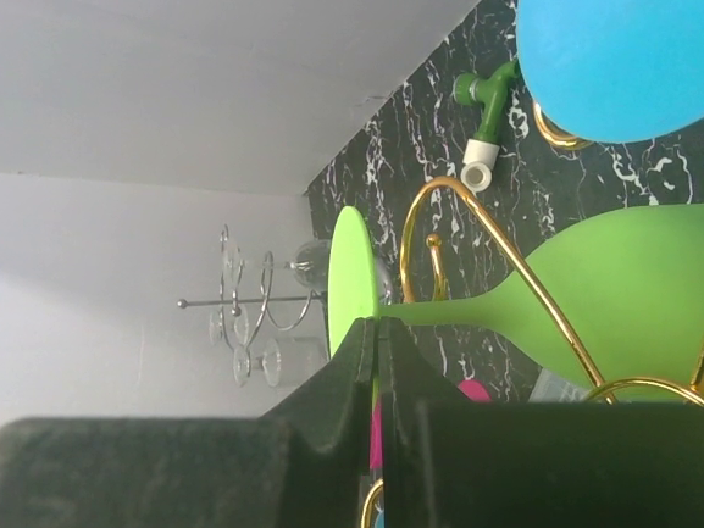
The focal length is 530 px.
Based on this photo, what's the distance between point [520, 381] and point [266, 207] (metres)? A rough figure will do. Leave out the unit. 0.70
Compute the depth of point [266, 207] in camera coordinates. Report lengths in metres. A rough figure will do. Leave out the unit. 1.12
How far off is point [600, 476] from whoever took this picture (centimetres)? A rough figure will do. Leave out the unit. 3
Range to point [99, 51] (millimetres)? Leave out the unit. 688
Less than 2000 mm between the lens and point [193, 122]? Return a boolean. True
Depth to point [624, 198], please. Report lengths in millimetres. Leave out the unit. 473
